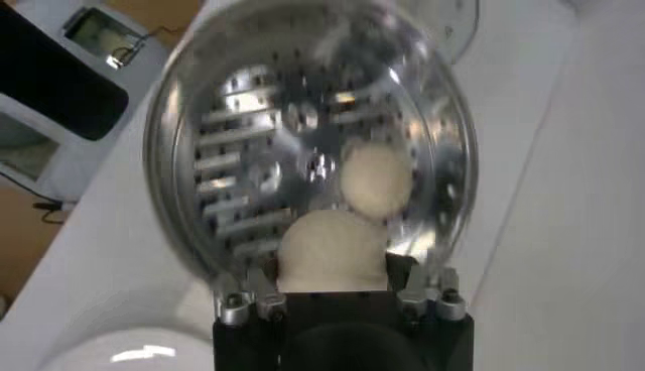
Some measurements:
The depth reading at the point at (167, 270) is 45.9 cm.
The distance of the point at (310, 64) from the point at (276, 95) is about 5.0 cm.
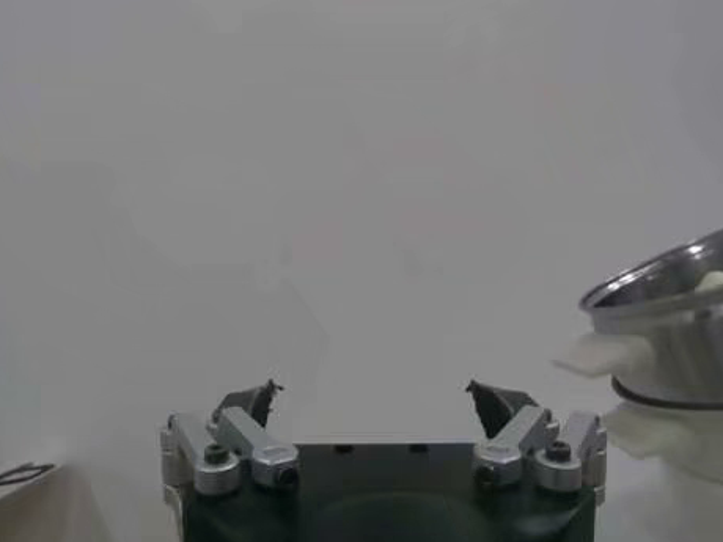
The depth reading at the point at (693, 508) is 36.8 cm.
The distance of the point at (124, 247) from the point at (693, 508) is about 67.4 cm.
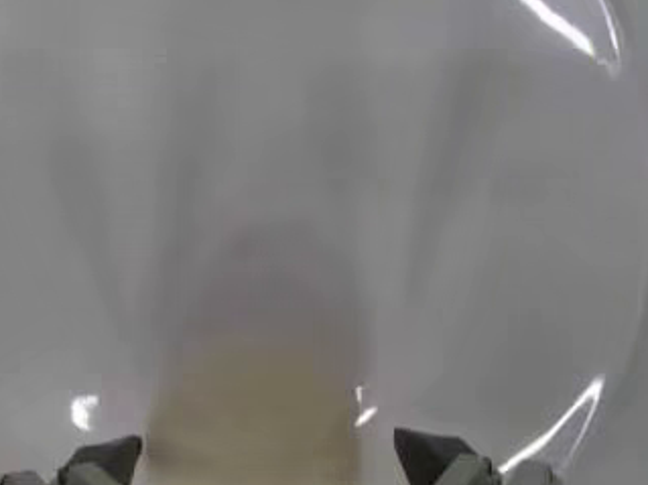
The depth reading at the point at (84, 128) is 24.3 cm.
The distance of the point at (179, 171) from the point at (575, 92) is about 15.4 cm.
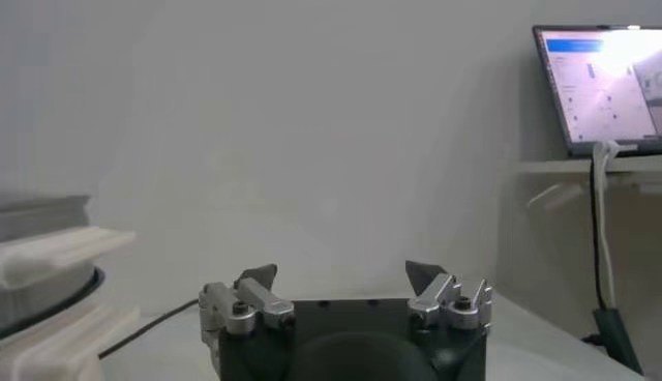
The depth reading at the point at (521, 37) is 65.2 cm.
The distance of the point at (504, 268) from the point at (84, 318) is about 68.3 cm.
